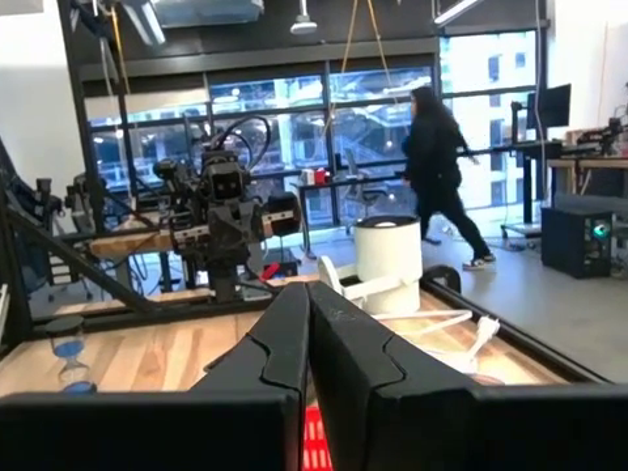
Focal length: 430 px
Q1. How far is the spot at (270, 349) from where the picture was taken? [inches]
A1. 2.7

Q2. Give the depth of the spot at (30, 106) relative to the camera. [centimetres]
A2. 328.3

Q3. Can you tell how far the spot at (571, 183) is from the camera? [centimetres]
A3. 360.2

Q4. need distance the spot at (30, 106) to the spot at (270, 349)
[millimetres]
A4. 4131

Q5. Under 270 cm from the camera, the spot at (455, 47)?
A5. no

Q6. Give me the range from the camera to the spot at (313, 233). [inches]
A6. 181.4

